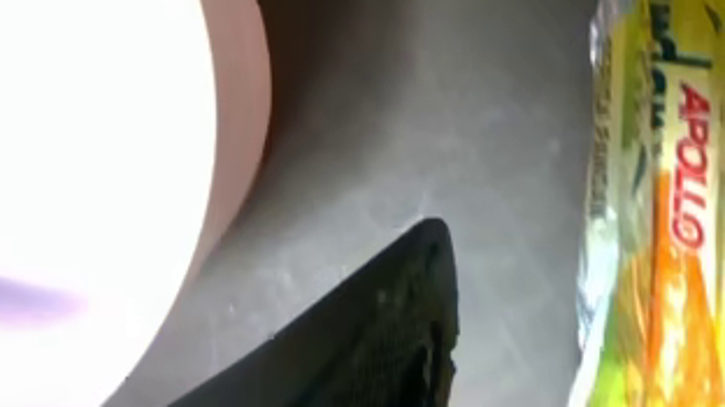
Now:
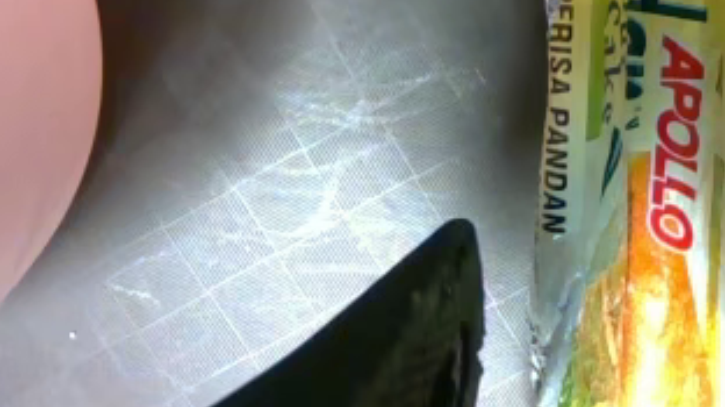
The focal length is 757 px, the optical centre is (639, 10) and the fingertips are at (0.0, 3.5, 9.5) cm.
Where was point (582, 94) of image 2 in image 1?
[617, 118]
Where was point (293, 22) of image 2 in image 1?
[405, 69]
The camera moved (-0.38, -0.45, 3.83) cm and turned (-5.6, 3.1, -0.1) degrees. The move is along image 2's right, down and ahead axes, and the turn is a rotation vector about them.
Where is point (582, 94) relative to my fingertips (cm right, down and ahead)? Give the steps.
Same point in image 1: (617, 118)
Lens distortion: small
Corrected for the turn = (617, 118) rotated by (5.6, -3.1, 0.1) degrees = (576, 43)
Parallax in y = 43 - 94 = -51 px
Pixels from centre = 43 - 10 = 33 px
Depth = (focal length * move down - pixels from centre * move ahead) / parallax = (757 * (-0.45) - 33 * 3.83) / (-51) = (-340.65 - 126.39) / (-51) = -467.04 / (-51) = 9.2 cm
Right of the camera = (x - centre x) * depth / focal length = (582 - 639) * 9.2 / 757 = -0.7 cm
Down from the camera = (y - centre y) * depth / focal length = (94 - 10) * 9.2 / 757 = 1.0 cm
From the fingertips = (right, down, depth) - fingertips = (-0.7, 1.0, 9.2) - (0.0, 3.5, 9.5) = (-0.7, -2.5, -0.3) cm
Between the fingers? no
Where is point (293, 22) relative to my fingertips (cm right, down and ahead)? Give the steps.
Same point in image 1: (405, 69)
Lens distortion: small
Corrected for the turn = (405, 69) rotated by (5.6, -3.1, 0.1) degrees = (360, -5)
Parallax in x = 360 - 293 = 67 px
Pixels from centre = 360 - 639 = -279 px
Depth = (focal length * move right - pixels from centre * move ahead) / parallax = (757 * (-0.38) - (-279) * 3.83) / 67 = (-287.66 - (-1068.57)) / 67 = 780.91 / 67 = 11.7 cm
Right of the camera = (x - centre x) * depth / focal length = (293 - 639) * 11.7 / 757 = -5.3 cm
Down from the camera = (y - centre y) * depth / focal length = (22 - 10) * 11.7 / 757 = 0.2 cm
From the fingertips = (right, down, depth) - fingertips = (-5.3, 0.2, 11.7) - (0.0, 3.5, 9.5) = (-5.3, -3.3, 2.2) cm
Between the fingers? no
